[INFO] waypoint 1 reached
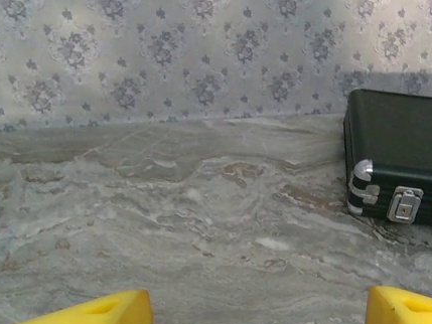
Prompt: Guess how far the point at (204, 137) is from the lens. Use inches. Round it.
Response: 22

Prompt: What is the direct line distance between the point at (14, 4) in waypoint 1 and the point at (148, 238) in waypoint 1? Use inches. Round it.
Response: 14

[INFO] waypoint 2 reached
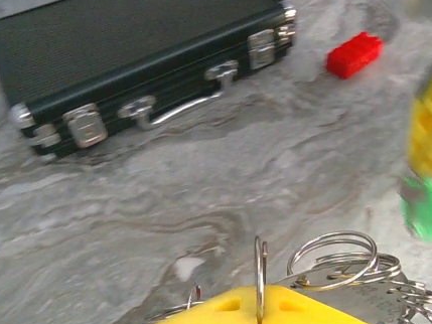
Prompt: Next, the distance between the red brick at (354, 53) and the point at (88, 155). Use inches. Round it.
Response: 12

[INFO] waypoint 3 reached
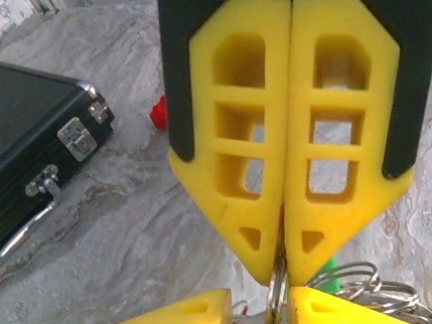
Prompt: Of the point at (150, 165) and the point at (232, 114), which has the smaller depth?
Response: point at (232, 114)

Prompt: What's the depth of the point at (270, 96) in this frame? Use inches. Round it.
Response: 3

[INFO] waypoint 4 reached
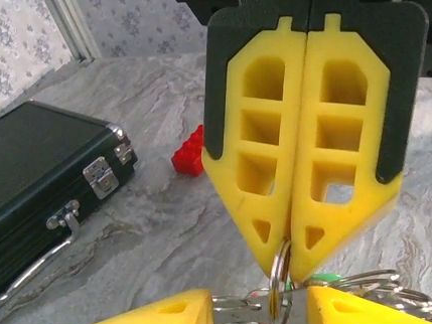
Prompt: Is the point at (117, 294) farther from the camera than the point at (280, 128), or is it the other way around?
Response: point at (117, 294)

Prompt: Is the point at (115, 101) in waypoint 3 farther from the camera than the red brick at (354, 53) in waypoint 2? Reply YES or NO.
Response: YES

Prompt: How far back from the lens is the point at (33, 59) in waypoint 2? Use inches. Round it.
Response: 16

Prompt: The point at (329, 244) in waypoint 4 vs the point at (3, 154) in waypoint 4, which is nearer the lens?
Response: point at (329, 244) in waypoint 4

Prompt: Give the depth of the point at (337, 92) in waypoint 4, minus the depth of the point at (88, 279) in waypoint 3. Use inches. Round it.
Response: -9

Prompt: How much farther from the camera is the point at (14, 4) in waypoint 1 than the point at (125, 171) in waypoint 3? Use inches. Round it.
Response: 4

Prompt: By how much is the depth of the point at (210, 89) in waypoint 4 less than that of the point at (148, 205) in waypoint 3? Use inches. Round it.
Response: 10

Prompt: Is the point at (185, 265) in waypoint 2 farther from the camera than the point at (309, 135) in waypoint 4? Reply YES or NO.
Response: YES

